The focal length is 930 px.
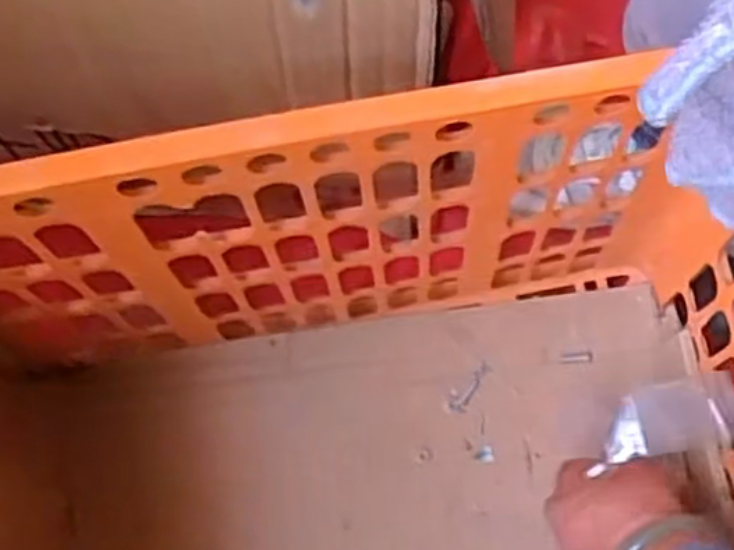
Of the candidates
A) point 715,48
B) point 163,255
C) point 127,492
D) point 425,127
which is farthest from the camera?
point 127,492

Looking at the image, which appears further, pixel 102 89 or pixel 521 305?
pixel 521 305

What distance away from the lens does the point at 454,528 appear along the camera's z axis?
611 millimetres

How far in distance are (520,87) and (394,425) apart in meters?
0.299

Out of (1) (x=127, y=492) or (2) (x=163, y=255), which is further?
(1) (x=127, y=492)

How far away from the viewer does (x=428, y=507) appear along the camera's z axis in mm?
616

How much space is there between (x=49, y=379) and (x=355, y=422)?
0.200m

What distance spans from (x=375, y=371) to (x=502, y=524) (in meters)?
0.133

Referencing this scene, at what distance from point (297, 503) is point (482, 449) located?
0.129 metres

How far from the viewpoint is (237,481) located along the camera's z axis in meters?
0.628

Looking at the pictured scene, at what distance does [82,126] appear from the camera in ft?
1.757

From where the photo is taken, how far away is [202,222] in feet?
1.556

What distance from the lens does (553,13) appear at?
736 mm

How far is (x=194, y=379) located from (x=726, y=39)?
0.497 meters

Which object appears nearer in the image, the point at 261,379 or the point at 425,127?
the point at 425,127

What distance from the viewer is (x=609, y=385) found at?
2.039ft

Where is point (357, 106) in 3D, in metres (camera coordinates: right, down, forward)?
(-0.004, -0.071, 0.400)

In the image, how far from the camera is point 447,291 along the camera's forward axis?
2.120 ft

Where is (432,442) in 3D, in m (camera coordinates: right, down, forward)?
(0.044, 0.113, 0.626)

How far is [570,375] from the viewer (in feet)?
2.063

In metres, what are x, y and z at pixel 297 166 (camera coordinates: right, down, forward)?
(-0.030, -0.048, 0.417)

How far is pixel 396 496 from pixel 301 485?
64 mm

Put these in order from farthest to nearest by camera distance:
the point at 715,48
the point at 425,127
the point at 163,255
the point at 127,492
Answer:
the point at 127,492
the point at 163,255
the point at 425,127
the point at 715,48
